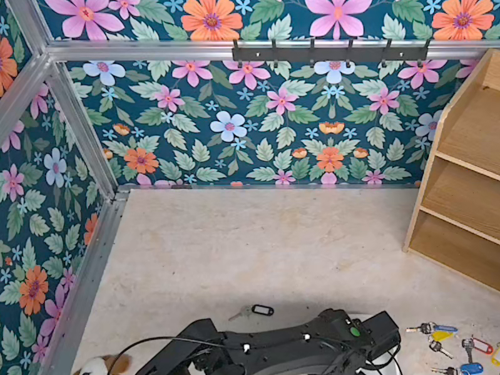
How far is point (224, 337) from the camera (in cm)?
51.4
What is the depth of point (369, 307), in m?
1.005
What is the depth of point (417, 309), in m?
1.016
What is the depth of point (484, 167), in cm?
82.0
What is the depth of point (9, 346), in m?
0.878
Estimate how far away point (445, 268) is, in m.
1.049
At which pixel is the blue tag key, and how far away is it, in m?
(475, 368), 0.912 m
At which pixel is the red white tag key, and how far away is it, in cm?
(470, 344), 94.4 cm
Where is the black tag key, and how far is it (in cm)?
(261, 310), 99.4 cm
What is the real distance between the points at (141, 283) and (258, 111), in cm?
48.3
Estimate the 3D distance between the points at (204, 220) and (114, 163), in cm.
29.7
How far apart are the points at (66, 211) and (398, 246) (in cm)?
79.5
